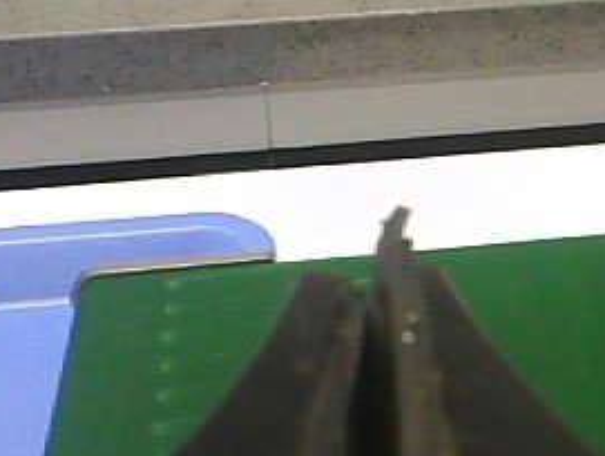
**Question:** what is distance of point (45,276) to the camera
In mm, please.
**Answer:** approximately 541 millimeters

**Question:** what is distance of point (52,45) to the camera
In mm, please.
**Answer:** approximately 580 millimeters

**Question:** what is distance of point (378,390) to the camera
In mm, please.
**Answer:** approximately 108 millimeters

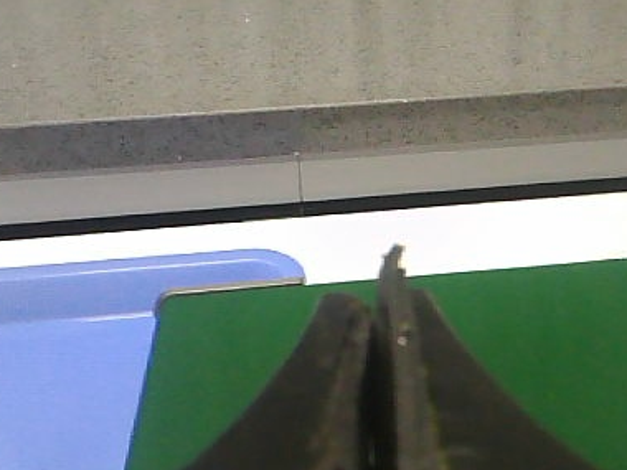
**Question:** what is distance of point (353,236) to the camera
In mm, please.
**Answer:** approximately 604 millimeters

**Question:** what is distance of point (98,78) to the camera
In mm, please.
**Answer:** approximately 642 millimeters

**Question:** what is distance of point (350,142) to the camera
In mm, please.
**Answer:** approximately 599 millimeters

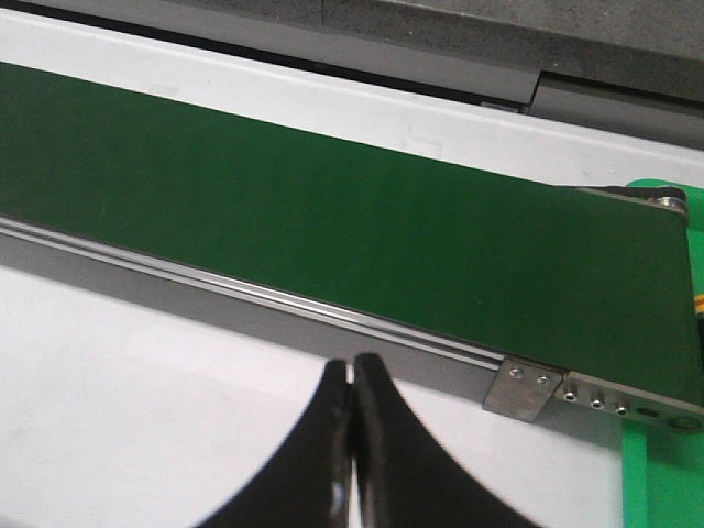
**Question:** what is distance of point (347,355) to the camera
In mm, please.
**Answer:** approximately 387 millimeters

**Question:** what is distance of point (545,495) to the camera
In mm, please.
**Answer:** approximately 333 millimeters

**Question:** what is distance of point (319,443) to the camera
In mm, please.
**Answer:** approximately 79 millimeters

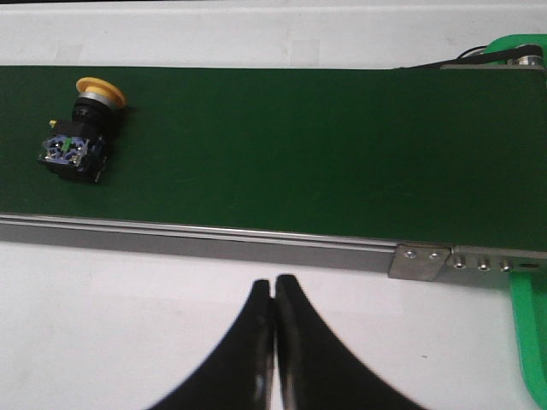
**Question:** what is distance of point (511,27) to the camera
In mm, please.
**Answer:** approximately 439 millimeters

**Question:** what is distance of point (351,98) to the camera
In mm, please.
**Answer:** approximately 335 millimeters

**Question:** what is distance of point (542,344) to the camera
In mm, please.
**Answer:** approximately 298 millimeters

